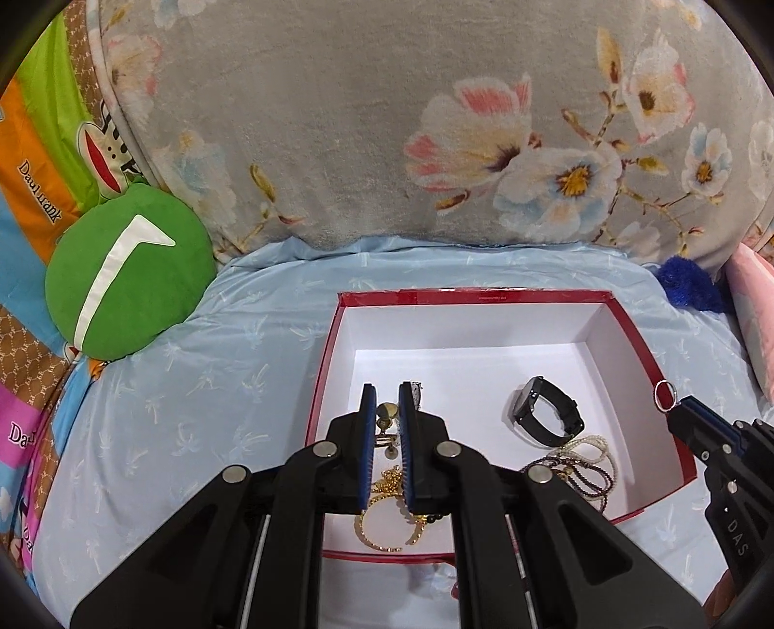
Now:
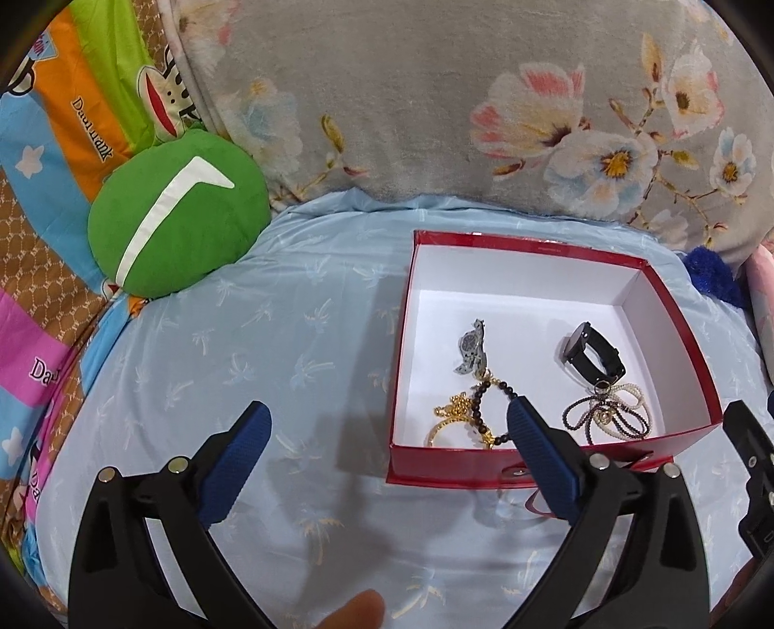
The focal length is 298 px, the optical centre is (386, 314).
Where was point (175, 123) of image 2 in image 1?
[118, 179]
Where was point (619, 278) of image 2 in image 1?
[579, 315]
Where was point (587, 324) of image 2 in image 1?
[538, 379]
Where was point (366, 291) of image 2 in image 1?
[302, 353]
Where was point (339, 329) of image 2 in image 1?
[274, 398]
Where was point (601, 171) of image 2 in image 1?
[557, 191]
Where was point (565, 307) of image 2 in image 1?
[518, 353]
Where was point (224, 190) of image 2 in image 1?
[166, 249]
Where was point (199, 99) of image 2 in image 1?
[137, 153]
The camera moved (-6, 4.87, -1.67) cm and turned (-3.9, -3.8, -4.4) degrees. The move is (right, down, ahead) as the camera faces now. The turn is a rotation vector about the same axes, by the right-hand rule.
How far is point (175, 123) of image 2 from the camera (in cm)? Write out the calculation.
In image 1: (118, 179)
Lens distortion: too large to triangulate
Estimated depth ≈ 37.7 cm
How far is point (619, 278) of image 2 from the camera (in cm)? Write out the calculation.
In image 1: (579, 315)
Lens distortion: too large to triangulate
Estimated depth ≈ 31.4 cm
